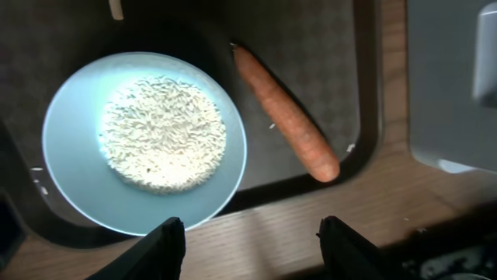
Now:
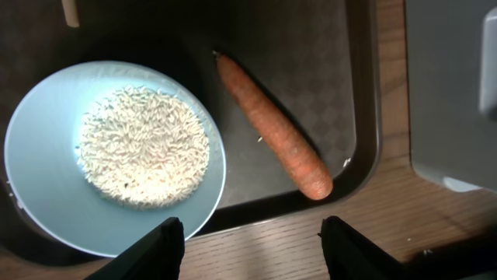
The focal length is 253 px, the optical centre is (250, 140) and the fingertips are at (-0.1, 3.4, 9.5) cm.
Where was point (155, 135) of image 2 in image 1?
[176, 123]
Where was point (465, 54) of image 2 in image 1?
[461, 46]
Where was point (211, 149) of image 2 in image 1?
[228, 136]
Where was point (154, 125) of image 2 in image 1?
[174, 113]
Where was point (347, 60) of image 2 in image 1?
[352, 51]
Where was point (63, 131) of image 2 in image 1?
[89, 121]
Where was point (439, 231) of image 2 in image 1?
[432, 211]
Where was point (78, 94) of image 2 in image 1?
[103, 85]
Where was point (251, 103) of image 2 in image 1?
[266, 92]
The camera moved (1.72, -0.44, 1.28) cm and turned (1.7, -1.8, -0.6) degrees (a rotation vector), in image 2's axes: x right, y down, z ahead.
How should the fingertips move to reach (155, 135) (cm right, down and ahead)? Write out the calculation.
In image 1: (176, 123)
Lens distortion: small
Without the rotation = (176, 123) rotated by (-1.7, 1.8, 0.6) degrees = (185, 130)
Disparity in x = 185 - 155 = 30 px
Pixels from centre = 185 - 250 = -65 px
Depth = (focal length · move right - pixels from centre · move ahead) / disparity = (253 · 1.72 - (-65) · 1.28) / 30 = (435.16 - (-83.2)) / 30 = 518.36 / 30 = 17.3 cm
Right of the camera = (x - centre x) · depth / focal length = (155 - 250) · 17.3 / 253 = -6.5 cm
Down from the camera = (y - centre y) · depth / focal length = (135 - 140) · 17.3 / 253 = -0.3 cm
From the fingertips = (right, down, depth) - fingertips = (-6.5, -0.3, 17.3) - (-0.1, 3.4, 9.5) = (-6.4, -3.7, 7.8) cm
Would closing now pinch that exact spot? no
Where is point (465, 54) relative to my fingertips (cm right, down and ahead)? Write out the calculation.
In image 1: (461, 46)
Lens distortion: small
Without the rotation = (461, 46) rotated by (-1.7, 1.8, 0.6) degrees = (473, 54)
Disparity in x = 473 - 465 = 8 px, too small to triangulate
Depth by eye ≈ 15.6 cm
Right of the camera ≈ 13.4 cm
Down from the camera ≈ -5.4 cm
From the fingertips = (right, down, depth) - fingertips = (13.4, -5.4, 15.6) - (-0.1, 3.4, 9.5) = (13.5, -8.8, 6.1) cm
Would closing now pinch that exact spot? no
